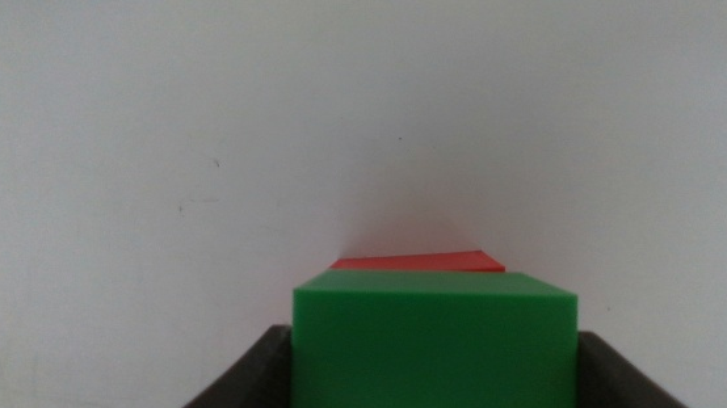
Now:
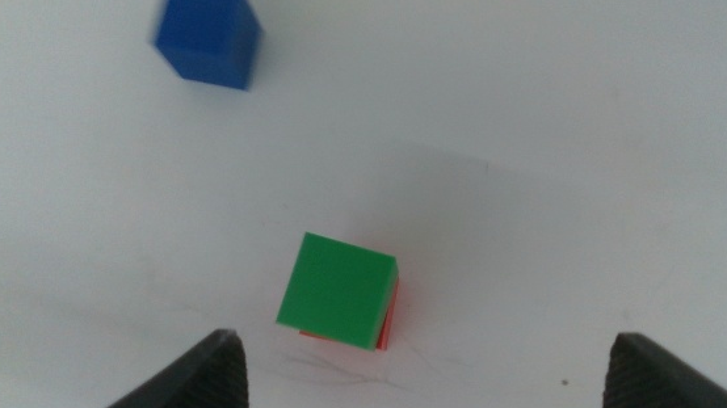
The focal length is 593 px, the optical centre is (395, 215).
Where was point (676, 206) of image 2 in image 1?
out of view
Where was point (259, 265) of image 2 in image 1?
[187, 286]
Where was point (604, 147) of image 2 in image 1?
out of view
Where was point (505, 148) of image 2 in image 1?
out of view
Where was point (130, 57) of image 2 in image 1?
out of view
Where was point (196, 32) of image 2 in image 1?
out of view
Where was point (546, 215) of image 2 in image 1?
out of view
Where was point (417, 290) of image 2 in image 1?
[519, 252]
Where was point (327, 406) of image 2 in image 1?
out of view
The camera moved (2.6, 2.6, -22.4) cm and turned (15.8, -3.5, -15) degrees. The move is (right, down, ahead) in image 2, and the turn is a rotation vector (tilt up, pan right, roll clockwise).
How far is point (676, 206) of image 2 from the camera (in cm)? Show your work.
Same point in image 1: out of view, so can't triangulate
Depth ≈ 41.7 cm
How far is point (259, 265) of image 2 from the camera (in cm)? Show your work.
Same point in image 1: (187, 286)
Lens distortion: small
With the camera's turn undone = (187, 286) rotated by (-15.8, 3.5, 15) degrees = (182, 401)
Parallax in y = 401 - 265 = 136 px
Pixels from centre = 401 - 215 = 186 px
Depth = (focal length × move down - pixels from centre × move ahead) / parallax = (593 × 2.6 - 186 × (-22.4)) / 136 = (1541.8 - (-4166.4)) / 136 = 5708.2 / 136 = 42.0 cm
